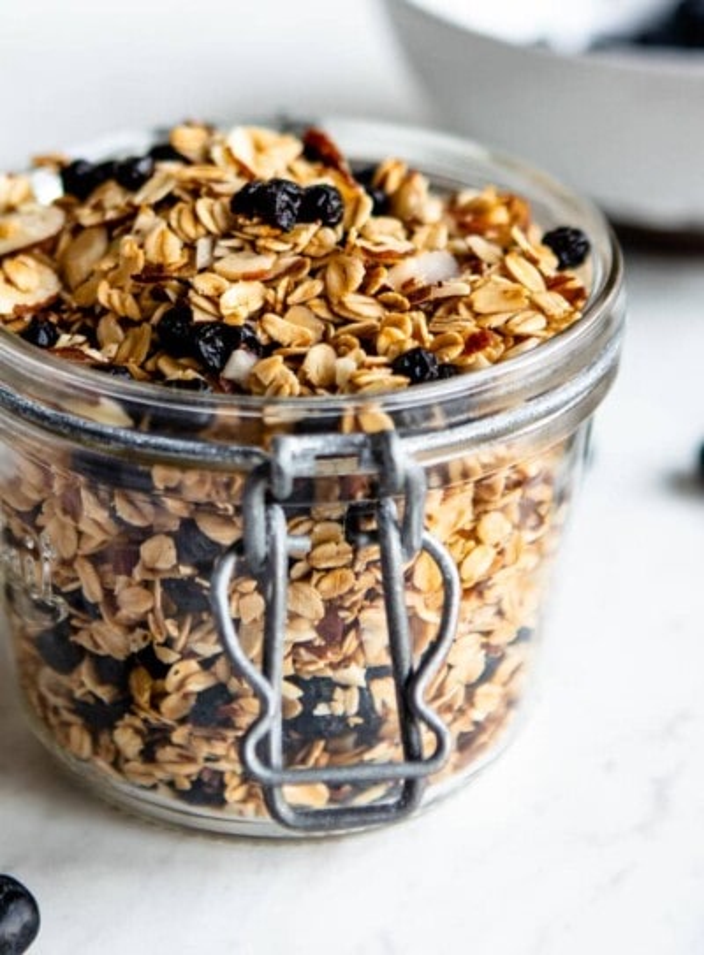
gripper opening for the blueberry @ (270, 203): 0.8 cm
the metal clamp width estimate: 3.6 cm
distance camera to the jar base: 43.0 cm
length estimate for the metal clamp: 6.1 cm
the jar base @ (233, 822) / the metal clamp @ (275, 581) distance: 6.7 cm
